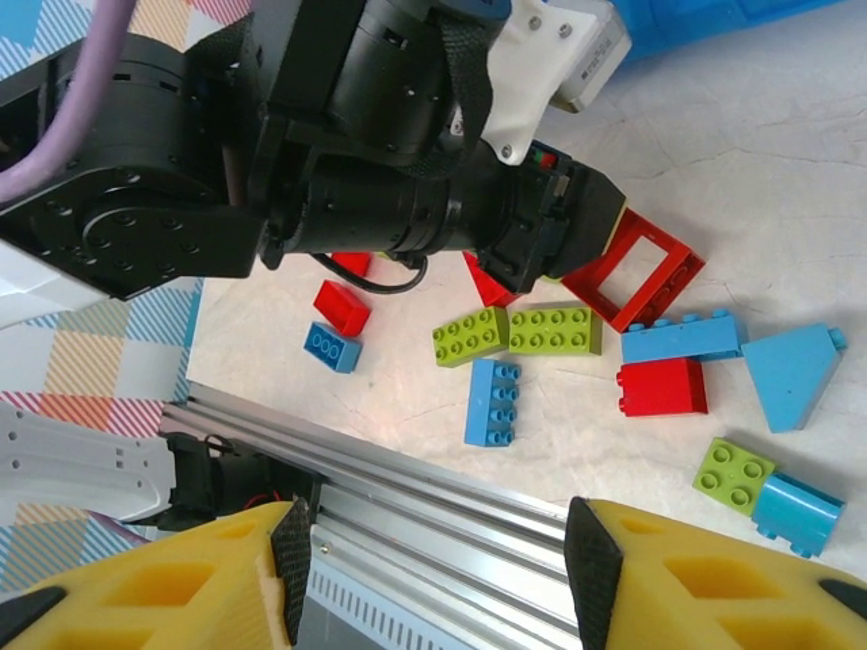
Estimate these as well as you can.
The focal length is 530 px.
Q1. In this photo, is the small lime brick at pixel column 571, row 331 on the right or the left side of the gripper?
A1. Right.

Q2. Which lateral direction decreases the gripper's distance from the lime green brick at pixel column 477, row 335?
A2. Right.

